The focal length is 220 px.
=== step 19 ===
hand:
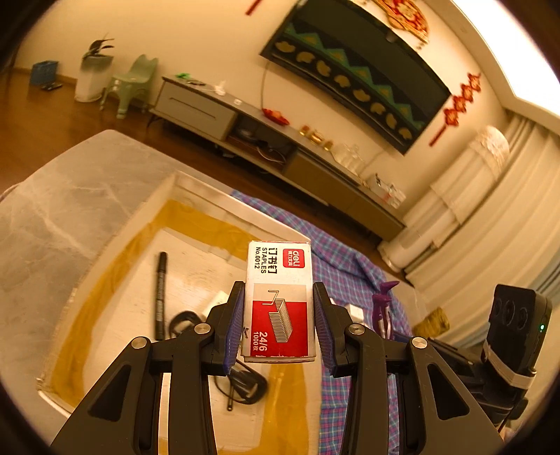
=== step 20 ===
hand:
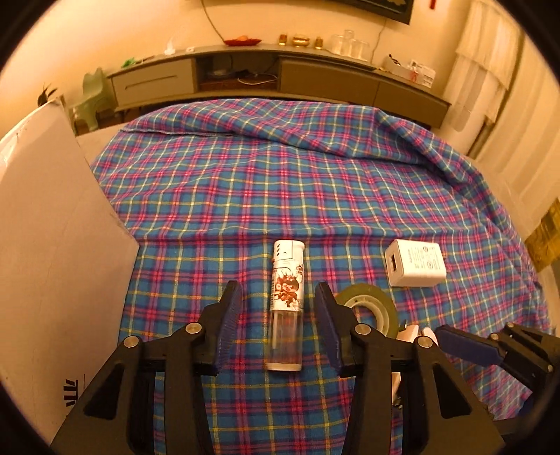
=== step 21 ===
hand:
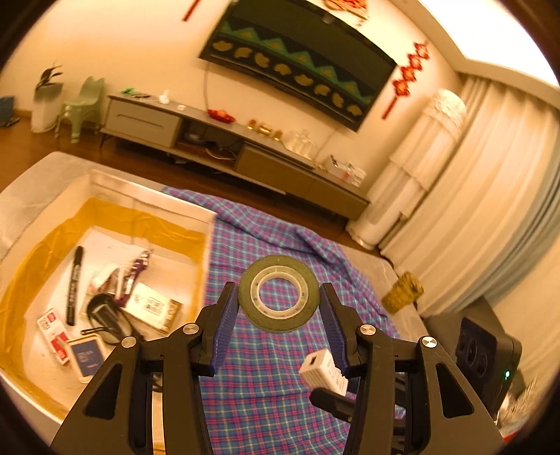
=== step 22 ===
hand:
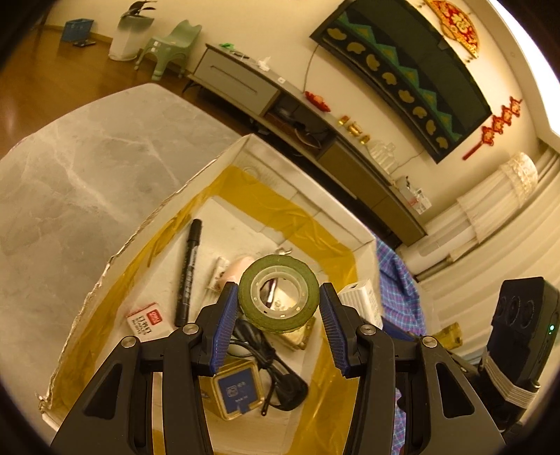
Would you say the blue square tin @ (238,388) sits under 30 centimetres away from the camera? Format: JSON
{"value": true}

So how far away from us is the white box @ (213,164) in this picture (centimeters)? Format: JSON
{"value_cm": 17.0}

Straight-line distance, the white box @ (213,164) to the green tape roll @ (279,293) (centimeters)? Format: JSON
{"value_cm": 16.7}

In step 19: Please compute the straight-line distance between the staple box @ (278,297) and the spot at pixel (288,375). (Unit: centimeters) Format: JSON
{"value_cm": 16.1}

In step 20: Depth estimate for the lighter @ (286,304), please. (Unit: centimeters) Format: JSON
{"value_cm": 11.4}

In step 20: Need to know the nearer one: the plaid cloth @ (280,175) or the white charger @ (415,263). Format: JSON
{"value": "white charger"}

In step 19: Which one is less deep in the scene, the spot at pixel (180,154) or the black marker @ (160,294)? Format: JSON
{"value": "black marker @ (160,294)"}

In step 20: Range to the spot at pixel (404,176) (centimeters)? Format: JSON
{"value_cm": 20.9}

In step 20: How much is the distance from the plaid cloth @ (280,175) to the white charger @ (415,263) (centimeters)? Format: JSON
{"value_cm": 13.2}

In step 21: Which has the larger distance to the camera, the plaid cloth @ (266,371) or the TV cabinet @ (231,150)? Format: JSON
{"value": "TV cabinet"}

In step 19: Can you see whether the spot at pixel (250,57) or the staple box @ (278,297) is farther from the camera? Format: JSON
{"value": "spot at pixel (250,57)"}

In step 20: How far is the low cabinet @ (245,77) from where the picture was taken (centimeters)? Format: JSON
{"value_cm": 107.3}

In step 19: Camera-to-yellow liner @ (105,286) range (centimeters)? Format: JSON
{"value_cm": 16.2}

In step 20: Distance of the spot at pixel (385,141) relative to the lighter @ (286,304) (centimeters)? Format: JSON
{"value_cm": 20.3}

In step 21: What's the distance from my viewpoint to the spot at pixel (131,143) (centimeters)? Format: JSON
{"value_cm": 145.3}

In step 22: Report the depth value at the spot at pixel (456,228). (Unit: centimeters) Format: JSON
{"value_cm": 140.5}

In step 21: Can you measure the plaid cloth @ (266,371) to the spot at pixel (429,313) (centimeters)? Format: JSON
{"value_cm": 184.8}

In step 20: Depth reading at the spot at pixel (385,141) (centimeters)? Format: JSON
{"value_cm": 20.5}

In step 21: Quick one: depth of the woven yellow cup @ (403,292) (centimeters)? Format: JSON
{"value_cm": 50.9}

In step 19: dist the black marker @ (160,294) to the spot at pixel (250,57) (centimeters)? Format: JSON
{"value_cm": 171.2}

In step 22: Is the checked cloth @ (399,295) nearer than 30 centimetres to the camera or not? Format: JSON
{"value": false}

